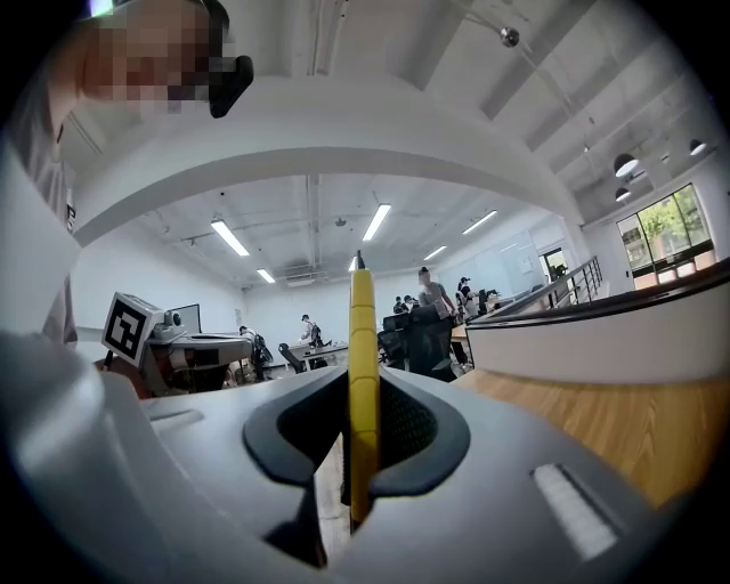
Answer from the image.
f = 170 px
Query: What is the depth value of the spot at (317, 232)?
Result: About 419 cm
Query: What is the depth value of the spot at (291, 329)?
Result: About 580 cm
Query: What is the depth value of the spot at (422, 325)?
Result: About 168 cm
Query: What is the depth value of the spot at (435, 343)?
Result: About 153 cm
